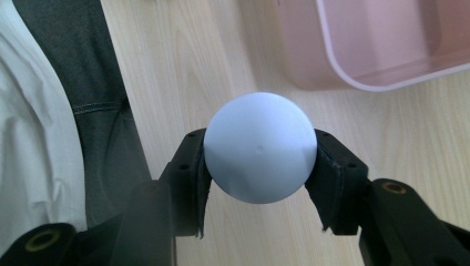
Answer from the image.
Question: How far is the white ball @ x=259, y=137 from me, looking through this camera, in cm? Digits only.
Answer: 8

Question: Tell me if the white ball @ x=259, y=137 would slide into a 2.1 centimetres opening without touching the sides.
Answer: No

